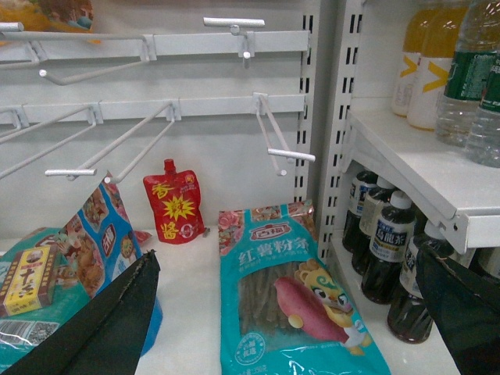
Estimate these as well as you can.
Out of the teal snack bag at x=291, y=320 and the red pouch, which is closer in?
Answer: the teal snack bag
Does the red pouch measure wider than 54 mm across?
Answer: yep
